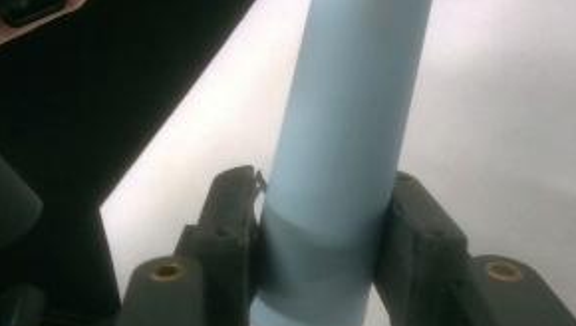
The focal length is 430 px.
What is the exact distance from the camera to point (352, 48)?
0.081m

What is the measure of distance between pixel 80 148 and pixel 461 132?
600 mm

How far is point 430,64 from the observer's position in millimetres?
195

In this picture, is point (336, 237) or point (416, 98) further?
point (416, 98)

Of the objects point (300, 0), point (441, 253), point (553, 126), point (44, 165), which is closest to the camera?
point (441, 253)

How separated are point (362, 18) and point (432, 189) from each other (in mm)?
92

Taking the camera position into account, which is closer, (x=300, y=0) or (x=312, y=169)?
(x=312, y=169)

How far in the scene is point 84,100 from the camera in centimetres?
61.0

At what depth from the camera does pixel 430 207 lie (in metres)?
0.083

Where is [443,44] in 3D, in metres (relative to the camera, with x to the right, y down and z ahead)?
(0.070, -0.053, 0.195)

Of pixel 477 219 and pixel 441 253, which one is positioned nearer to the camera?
pixel 441 253

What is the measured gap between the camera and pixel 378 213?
85 millimetres

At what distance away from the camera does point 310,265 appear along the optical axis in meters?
0.083

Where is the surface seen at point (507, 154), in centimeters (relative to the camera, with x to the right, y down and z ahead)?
(7.2, -0.3, 14.3)

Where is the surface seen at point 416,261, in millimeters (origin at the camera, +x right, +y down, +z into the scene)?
(22, 17, 73)

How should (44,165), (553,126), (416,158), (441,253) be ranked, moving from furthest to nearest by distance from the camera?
(44,165) > (416,158) > (553,126) > (441,253)

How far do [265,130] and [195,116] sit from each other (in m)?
0.127

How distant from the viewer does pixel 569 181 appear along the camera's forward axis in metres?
0.125

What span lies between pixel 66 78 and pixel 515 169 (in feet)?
2.003

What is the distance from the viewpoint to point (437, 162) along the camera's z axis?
0.162 meters

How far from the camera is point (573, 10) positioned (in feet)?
0.513

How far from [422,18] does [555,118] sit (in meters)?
0.079

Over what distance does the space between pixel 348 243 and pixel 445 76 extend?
126 millimetres
